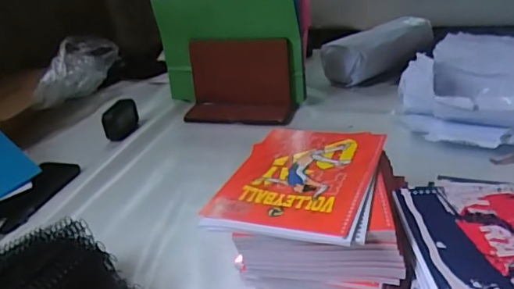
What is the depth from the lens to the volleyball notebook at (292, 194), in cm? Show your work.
Opposite edges: (199, 211), (355, 232)
True span across the line of sight ≈ 16.7 cm
Span in pixels = √((355 - 199)² + (232 - 211)²) = 157 px
Focal length ≈ 500 px
Distance from the camera = focal length · true span / span in pixels = 500 · 16.7 / 157 = 53.2 cm
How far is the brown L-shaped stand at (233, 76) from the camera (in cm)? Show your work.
Opposite edges: (193, 81), (290, 81)
True span across the line of sight ≈ 17.6 cm
Span in pixels = 290 - 193 = 97 px
Distance from the camera = focal length · true span / span in pixels = 500 · 17.6 / 97 = 90.7 cm
